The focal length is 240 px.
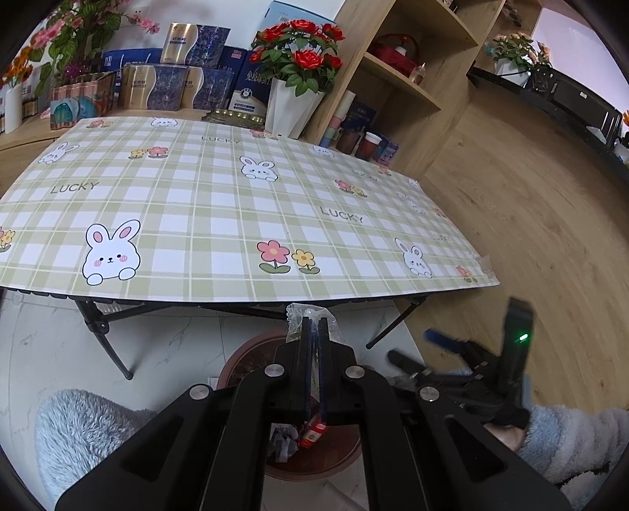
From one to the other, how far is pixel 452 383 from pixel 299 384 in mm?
168

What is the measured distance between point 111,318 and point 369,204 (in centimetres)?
56.7

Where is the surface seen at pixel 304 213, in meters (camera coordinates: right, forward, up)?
(-0.013, 0.387, 0.078)

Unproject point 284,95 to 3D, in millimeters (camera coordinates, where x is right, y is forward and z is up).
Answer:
(-84, 597, 496)

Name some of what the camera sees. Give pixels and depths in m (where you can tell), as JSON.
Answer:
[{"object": "wooden shelf", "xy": [401, 79], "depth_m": 0.595}, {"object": "clear plastic wrapper", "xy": [296, 319]}, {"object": "pink trash bin", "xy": [252, 350], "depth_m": 0.365}, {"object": "green checked bunny cloth", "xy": [220, 220], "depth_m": 0.297}]

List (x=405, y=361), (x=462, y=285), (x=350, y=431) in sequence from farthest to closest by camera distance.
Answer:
1. (x=462, y=285)
2. (x=350, y=431)
3. (x=405, y=361)

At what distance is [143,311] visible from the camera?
0.309 metres

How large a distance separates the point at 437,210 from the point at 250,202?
69.2 cm

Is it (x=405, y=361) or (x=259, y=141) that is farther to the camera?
(x=259, y=141)

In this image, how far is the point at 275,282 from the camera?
10.45 inches

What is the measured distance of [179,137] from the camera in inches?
16.47

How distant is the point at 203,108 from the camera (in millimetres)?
685

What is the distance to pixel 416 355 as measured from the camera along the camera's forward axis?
0.920 meters

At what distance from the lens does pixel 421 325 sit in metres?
0.951

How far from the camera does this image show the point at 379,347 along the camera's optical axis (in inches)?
34.77

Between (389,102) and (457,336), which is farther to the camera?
(389,102)

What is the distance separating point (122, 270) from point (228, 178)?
0.243 meters

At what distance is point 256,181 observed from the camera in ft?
1.308
